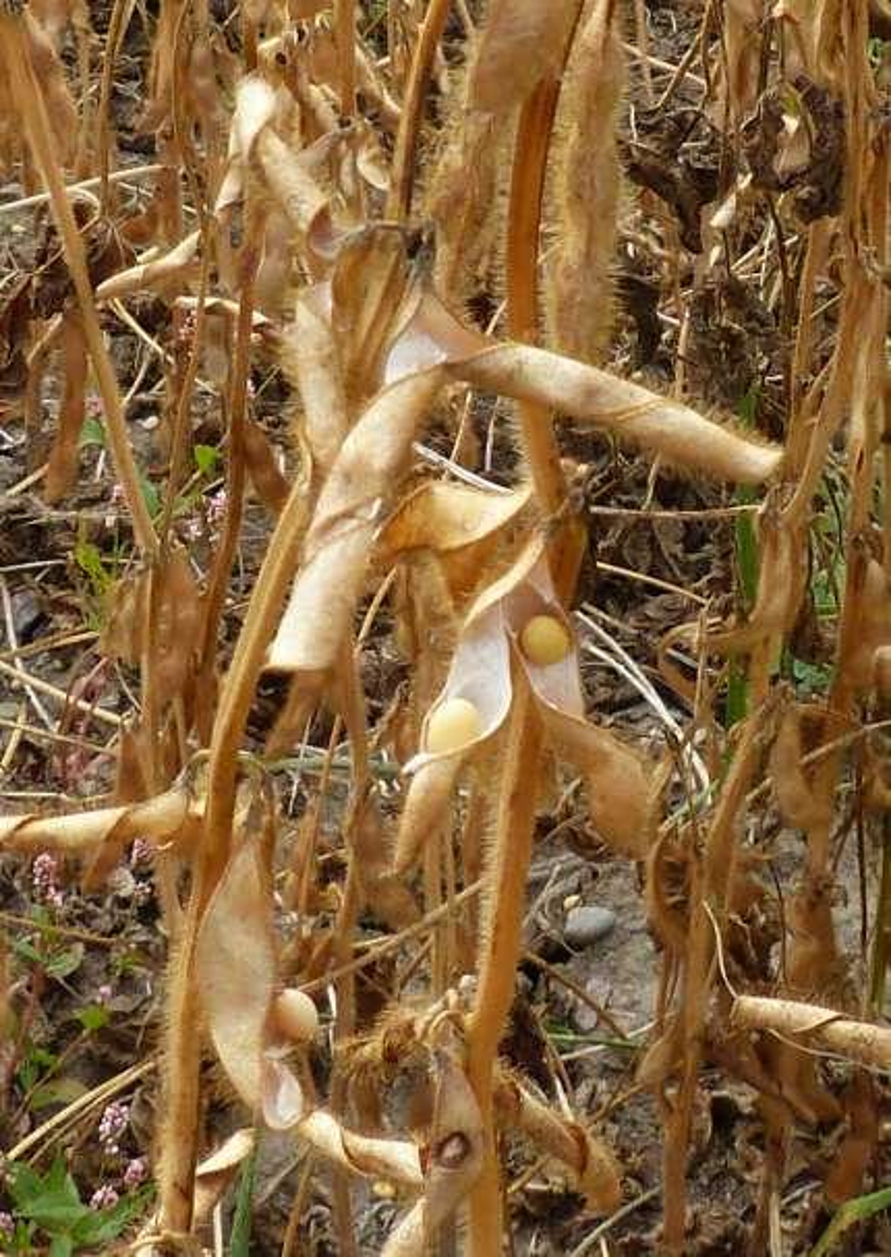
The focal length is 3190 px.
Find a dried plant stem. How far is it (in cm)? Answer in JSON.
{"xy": [214, 866], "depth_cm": 48.7}
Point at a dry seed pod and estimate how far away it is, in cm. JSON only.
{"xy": [581, 396], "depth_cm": 39.7}
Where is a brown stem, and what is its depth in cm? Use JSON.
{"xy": [519, 719], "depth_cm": 43.8}
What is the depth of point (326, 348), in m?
0.422
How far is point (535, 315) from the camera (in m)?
0.439
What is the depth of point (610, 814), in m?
0.424
